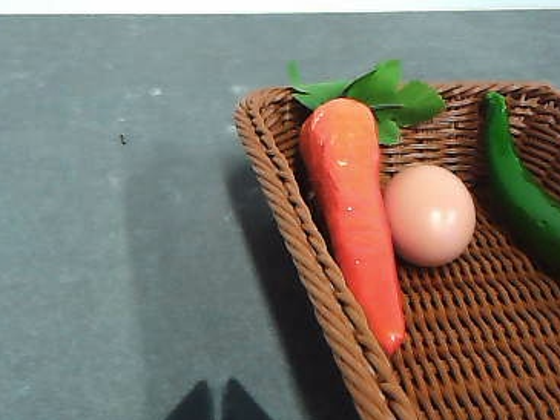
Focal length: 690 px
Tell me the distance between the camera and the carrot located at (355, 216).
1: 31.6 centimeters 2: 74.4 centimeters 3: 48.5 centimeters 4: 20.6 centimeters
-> 1
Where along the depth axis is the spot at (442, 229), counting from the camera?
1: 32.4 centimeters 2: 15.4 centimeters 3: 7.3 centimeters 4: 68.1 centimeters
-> 1
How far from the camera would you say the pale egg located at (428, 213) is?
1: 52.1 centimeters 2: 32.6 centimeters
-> 2
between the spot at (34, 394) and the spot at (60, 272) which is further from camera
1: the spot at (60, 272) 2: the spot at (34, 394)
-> 1
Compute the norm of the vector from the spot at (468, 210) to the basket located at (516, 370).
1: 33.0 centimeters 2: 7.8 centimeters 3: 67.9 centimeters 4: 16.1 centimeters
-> 2
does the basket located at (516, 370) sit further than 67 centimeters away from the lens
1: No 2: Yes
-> 1
